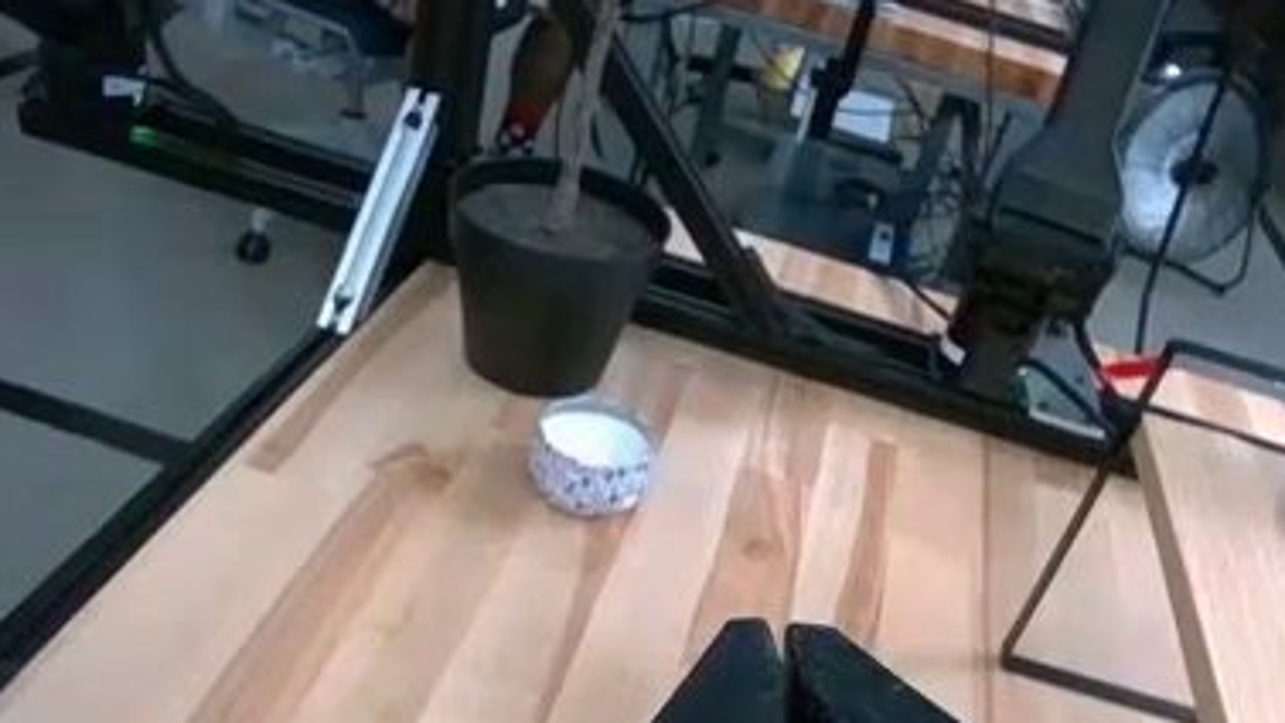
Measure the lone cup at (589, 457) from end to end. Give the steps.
True size ≈ 5.9 cm
Edges: (537, 431), (646, 486)
Size in the image = √((646 − 537)² + (486 − 431)²) = 122 px
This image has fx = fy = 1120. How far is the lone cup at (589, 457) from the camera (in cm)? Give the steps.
Depth = focal length × true size / size in the image = 1120 × 5.9 / 122 = 54.2 cm
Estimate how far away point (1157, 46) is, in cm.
60.2
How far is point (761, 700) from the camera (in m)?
0.086
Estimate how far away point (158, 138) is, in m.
0.716
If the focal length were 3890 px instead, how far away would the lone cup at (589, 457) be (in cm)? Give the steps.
Depth = focal length × true size / size in the image = 3890 × 5.9 / 122 = 188.1 cm
